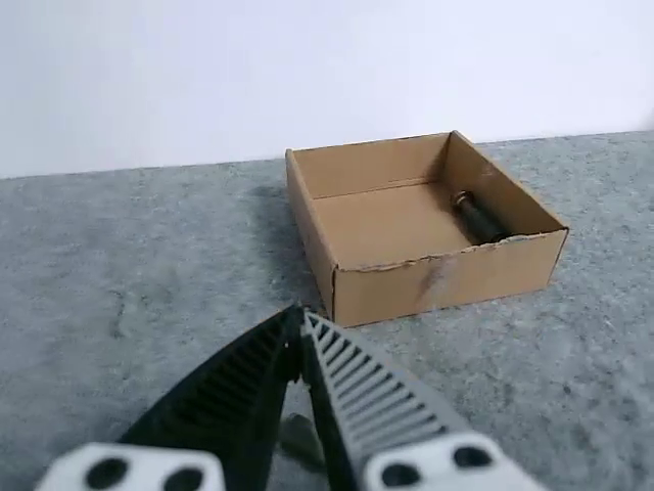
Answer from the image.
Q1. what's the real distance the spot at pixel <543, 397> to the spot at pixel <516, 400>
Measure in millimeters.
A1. ~15 millimeters.

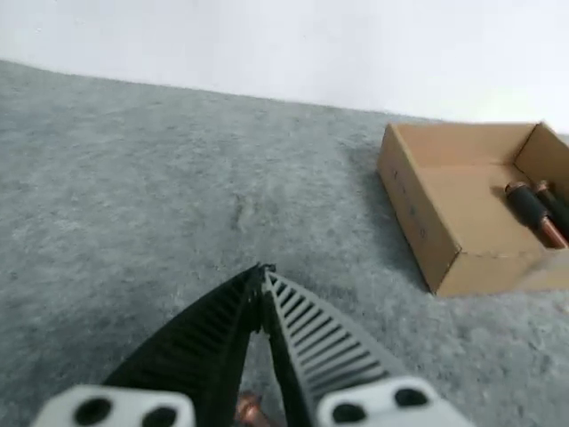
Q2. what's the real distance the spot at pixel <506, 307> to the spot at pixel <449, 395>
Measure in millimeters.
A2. ~84 millimeters.

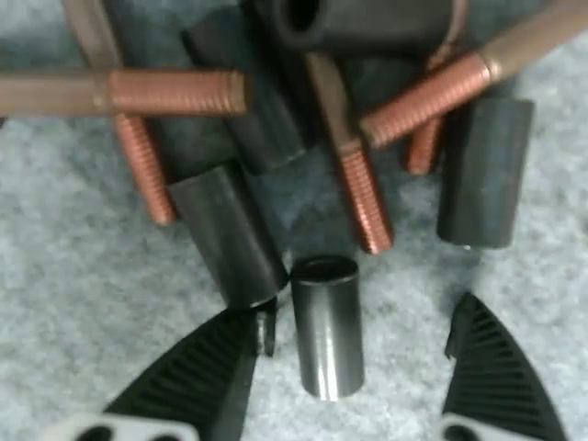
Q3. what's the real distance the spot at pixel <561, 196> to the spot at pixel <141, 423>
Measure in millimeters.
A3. ~105 millimeters.

